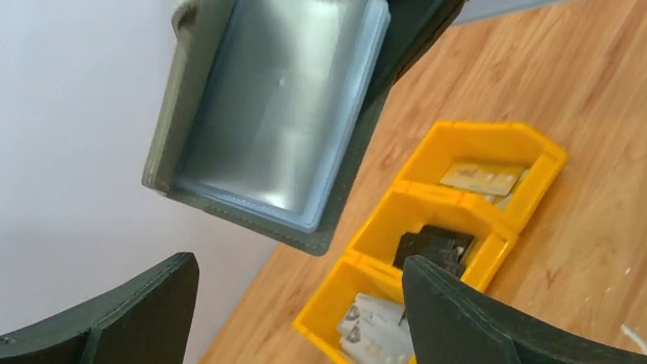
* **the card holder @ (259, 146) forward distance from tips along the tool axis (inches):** 2.0
